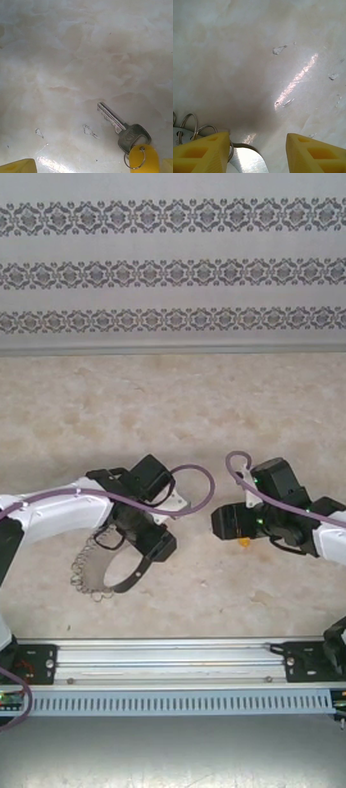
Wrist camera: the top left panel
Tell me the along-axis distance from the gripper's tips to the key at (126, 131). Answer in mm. about 50mm
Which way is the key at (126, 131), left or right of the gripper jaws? right
